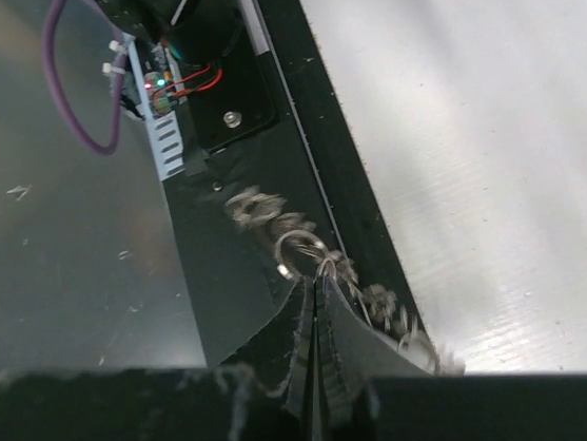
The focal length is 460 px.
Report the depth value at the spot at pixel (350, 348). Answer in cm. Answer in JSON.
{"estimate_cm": 8.6}
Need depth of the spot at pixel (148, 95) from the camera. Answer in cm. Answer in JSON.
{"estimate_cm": 41.7}
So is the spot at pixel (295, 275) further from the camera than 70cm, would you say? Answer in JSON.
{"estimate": false}
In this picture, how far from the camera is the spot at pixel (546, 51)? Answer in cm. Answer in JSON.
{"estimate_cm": 30.8}
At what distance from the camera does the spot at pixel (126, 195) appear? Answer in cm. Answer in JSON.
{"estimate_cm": 40.6}
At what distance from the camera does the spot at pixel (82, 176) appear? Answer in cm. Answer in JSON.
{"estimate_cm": 42.6}
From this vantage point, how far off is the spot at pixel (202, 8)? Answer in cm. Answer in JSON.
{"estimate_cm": 35.4}
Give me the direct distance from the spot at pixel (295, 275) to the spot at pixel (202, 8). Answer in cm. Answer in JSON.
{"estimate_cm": 21.5}
